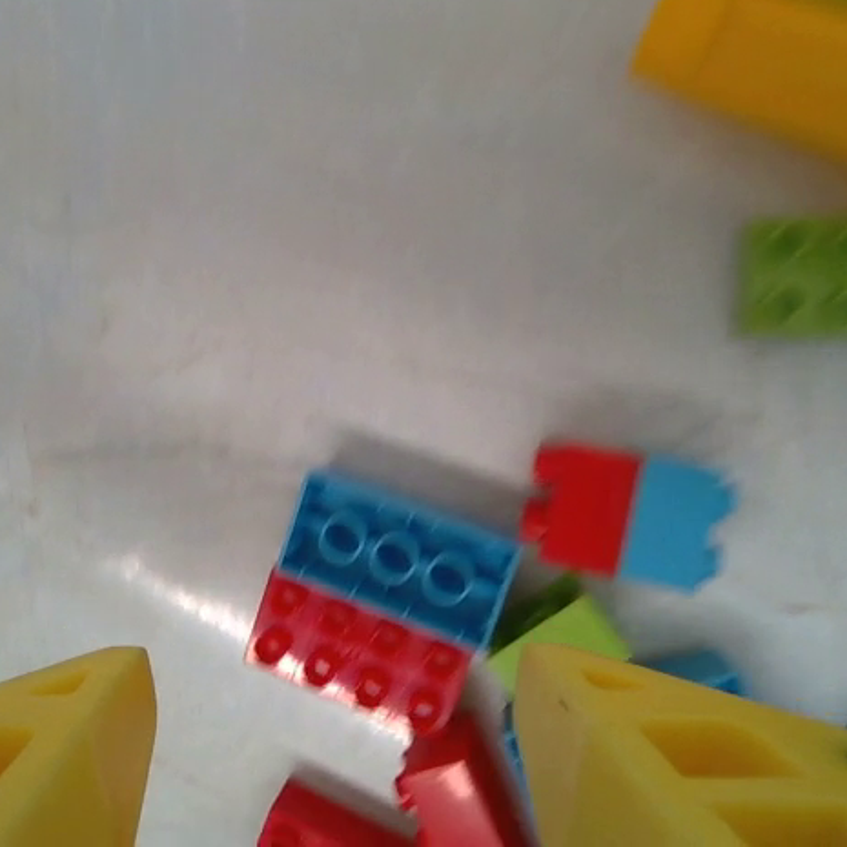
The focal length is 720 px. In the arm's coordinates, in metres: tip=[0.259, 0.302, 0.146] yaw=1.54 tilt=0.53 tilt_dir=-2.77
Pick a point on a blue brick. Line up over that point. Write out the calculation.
Blue brick: at (401, 556)
Going straight down, the gripper lands at: (421, 545)
Gap right in the image ≈ -0.006 m
Gap up in the image ≈ -0.004 m
Image right, in the arm's axes = (cos(yaw), sin(yaw)) = (cos(1.54), sin(1.54)) = (0.031, 1.000)
Image up, in the arm's axes = (-sin(yaw), cos(yaw)) = (-1.000, 0.031)
Move = gap right × image right + gap up × image up = -0.006 × (0.031, 1.000) + (-0.004) × (-1.000, 0.031) = (0.004, -0.006) m
Target = tip + move = (0.259, 0.302) + (0.004, -0.006) = (0.263, 0.296) m
Distance to move = √(0.004² + (-0.006)²) = 0.007 m
Already lined up (within 0.02 m)? 0.007 < 0.02, so yes
